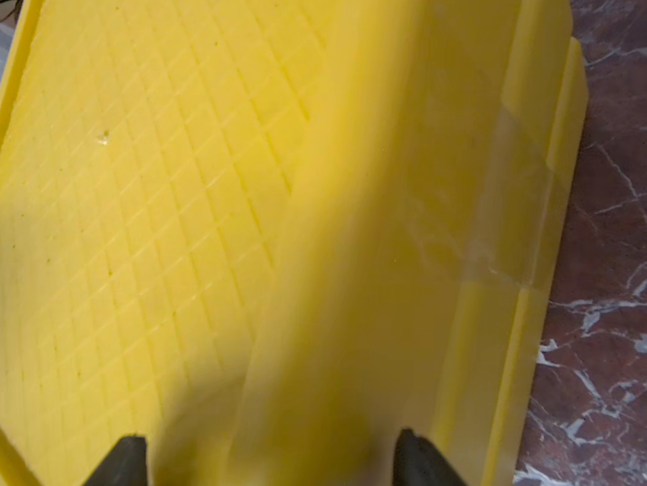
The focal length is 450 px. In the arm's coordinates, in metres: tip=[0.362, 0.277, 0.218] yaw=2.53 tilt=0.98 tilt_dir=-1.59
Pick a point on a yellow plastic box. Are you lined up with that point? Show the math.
Yellow plastic box: pixel (250, 269)
Spot straight below the gripper: (271, 455)
Offset right in the image ≈ 0.004 m
Offset up in the image ≈ 0.034 m
Image right, in the arm's axes = (cos(yaw), sin(yaw)) = (cos(2.53), sin(2.53)) = (-0.819, 0.574)
Image up, in the arm's axes = (-sin(yaw), cos(yaw)) = (-0.574, -0.819)
Move = offset right × image right + offset up × image up = 0.004 × (-0.819, 0.574) + 0.034 × (-0.574, -0.819) = (-0.023, -0.026) m
New position = tip + move = (0.362, 0.277) + (-0.023, -0.026) = (0.339, 0.251) m
Length of the move = √((-0.023)² + (-0.026)²) = 0.035 m
Lined up (within 0.02 m)? 0.035 ≥ 0.02, so no
